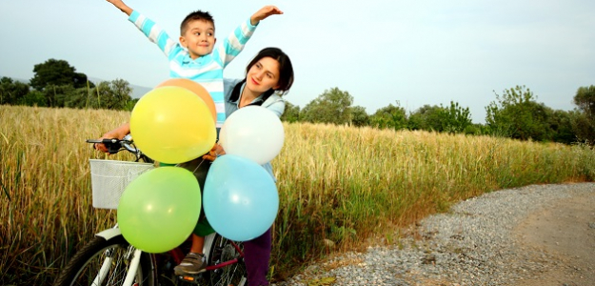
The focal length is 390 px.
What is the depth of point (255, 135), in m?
1.82
